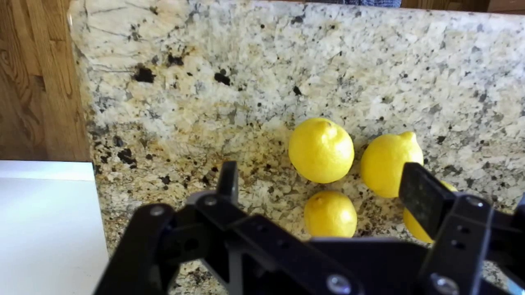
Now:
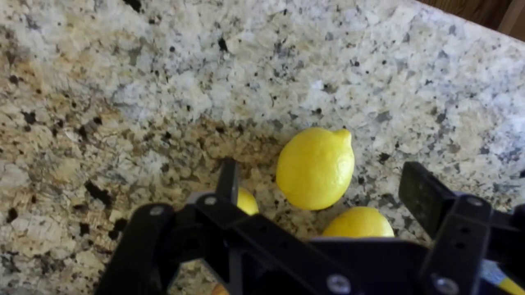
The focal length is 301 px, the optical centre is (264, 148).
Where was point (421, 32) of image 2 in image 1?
[453, 37]
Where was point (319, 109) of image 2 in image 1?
[381, 117]
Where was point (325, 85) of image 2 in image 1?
[383, 98]
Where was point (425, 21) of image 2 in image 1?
[456, 27]
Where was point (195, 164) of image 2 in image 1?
[293, 181]
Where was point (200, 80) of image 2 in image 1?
[284, 120]
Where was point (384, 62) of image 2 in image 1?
[427, 68]
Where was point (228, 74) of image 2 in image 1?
[305, 110]
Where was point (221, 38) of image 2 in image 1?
[295, 86]
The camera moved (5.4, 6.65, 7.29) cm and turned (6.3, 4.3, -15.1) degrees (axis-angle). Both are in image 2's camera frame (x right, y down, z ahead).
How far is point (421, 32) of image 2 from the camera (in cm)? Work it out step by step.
Same point in image 1: (453, 37)
Lens distortion: small
Corrected for the turn = (453, 37) rotated by (-6.3, -4.3, 15.1) degrees = (435, 123)
Parallax in y = 123 - 32 = 91 px
Pixels from centre = 123 - 148 = -25 px
Depth = (focal length * move down - pixels from centre * move ahead) / parallax = (301 * 6.65 - (-25) * 7.29) / 91 = (2001.65 - (-182.25)) / 91 = 2183.9 / 91 = 24.0 cm
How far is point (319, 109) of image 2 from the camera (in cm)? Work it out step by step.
Same point in image 1: (381, 117)
Lens distortion: small
Corrected for the turn = (381, 117) rotated by (-6.3, -4.3, 15.1) degrees = (356, 178)
Parallax in y = 178 - 109 = 69 px
Pixels from centre = 178 - 148 = 30 px
Depth = (focal length * move down - pixels from centre * move ahead) / parallax = (301 * 6.65 - 30 * 7.29) / 69 = (2001.65 - 218.7) / 69 = 1782.95 / 69 = 25.8 cm
